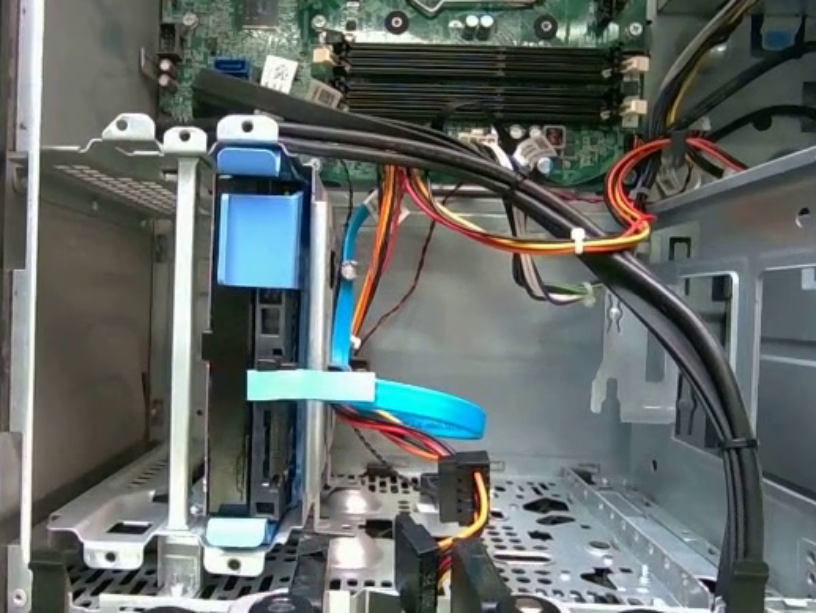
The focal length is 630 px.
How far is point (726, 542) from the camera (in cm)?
19.3
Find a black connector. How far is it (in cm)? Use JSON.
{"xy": [415, 569], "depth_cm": 15.9}
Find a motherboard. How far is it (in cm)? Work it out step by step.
Location: (460, 32)
Edge pixels: (158, 58), (630, 58)
Apparent size = 630 − 158 = 472 px
True size ≈ 23.2 cm
Depth = focal length × true size ÷ apparent size = 630 × 23.2 ÷ 472 = 31.0 cm
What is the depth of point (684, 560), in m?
0.225
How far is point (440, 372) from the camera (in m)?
0.330
